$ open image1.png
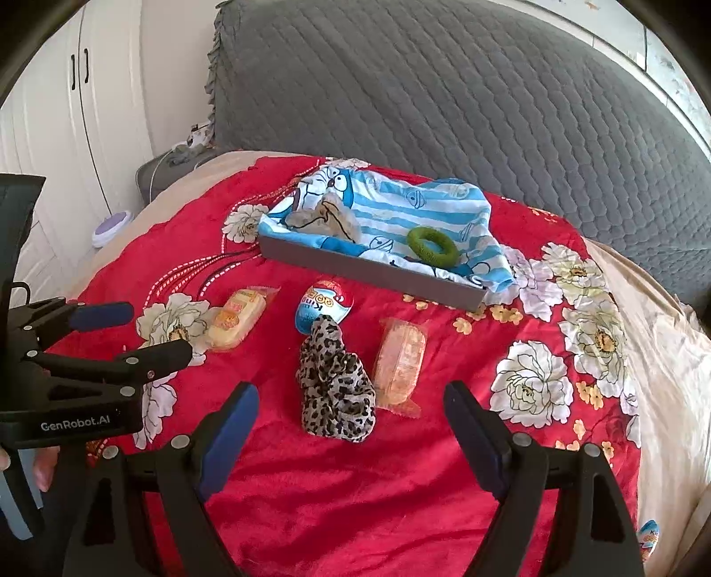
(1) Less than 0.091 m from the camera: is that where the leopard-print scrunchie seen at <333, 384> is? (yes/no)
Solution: No.
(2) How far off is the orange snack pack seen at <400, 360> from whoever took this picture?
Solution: 0.235 m.
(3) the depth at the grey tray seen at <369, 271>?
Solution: 0.319 m.
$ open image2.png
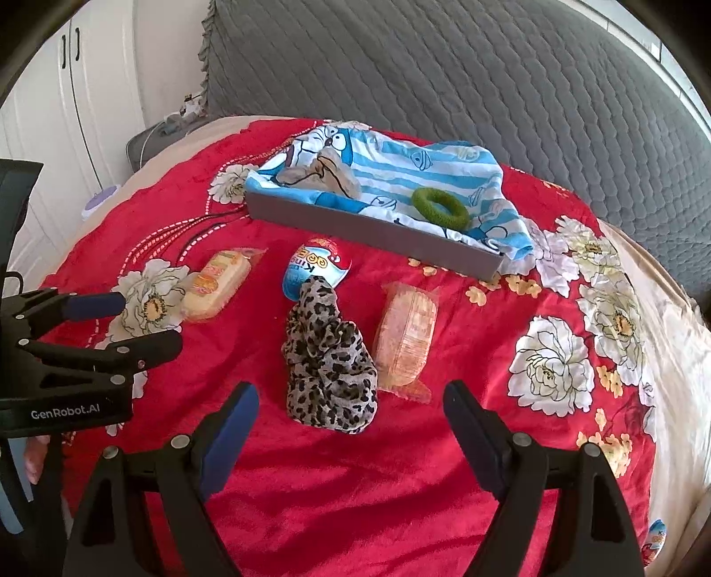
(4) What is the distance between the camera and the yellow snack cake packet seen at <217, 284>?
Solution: 0.221 m.
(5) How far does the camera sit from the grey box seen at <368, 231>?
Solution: 0.272 m.
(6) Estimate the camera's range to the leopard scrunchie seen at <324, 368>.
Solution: 0.162 m.
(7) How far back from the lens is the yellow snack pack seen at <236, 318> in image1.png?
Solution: 0.265 m.
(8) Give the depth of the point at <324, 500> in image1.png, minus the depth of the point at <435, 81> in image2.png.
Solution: -0.265 m.
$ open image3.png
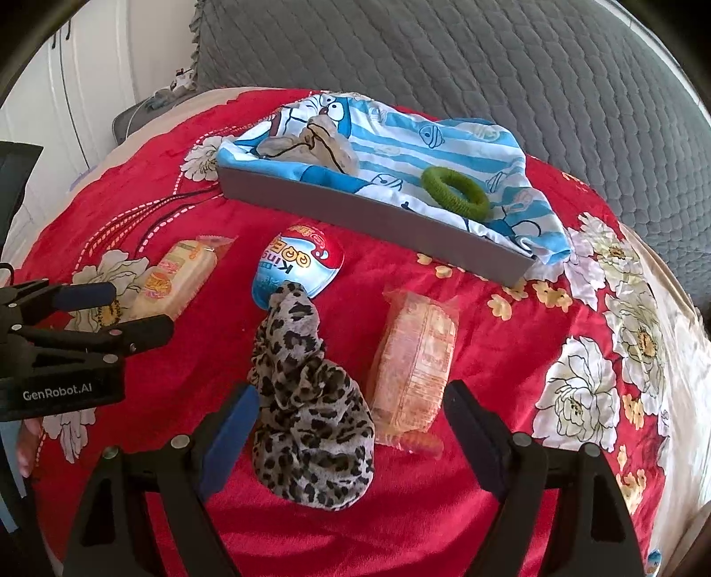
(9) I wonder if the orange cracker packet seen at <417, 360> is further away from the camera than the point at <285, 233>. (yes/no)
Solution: No.
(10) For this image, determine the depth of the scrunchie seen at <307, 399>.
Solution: 0.098 m.
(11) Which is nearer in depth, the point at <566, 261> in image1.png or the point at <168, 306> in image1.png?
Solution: The point at <168, 306> in image1.png.
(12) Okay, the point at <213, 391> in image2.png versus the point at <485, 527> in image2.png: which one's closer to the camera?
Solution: The point at <485, 527> in image2.png.
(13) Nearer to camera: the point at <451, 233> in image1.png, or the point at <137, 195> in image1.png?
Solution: The point at <451, 233> in image1.png.
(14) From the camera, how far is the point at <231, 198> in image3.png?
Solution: 0.240 m.
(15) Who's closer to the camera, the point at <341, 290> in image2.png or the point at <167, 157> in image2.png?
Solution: The point at <341, 290> in image2.png.
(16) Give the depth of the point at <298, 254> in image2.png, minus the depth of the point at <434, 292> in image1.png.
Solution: -0.083 m.
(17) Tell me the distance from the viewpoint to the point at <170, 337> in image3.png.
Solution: 0.141 m.
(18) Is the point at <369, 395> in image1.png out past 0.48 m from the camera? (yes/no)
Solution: No.
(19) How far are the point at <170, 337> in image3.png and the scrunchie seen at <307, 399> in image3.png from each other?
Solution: 0.106 m.
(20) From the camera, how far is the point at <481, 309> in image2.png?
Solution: 0.237 m.
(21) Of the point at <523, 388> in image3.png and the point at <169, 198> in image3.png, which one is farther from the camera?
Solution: The point at <169, 198> in image3.png.
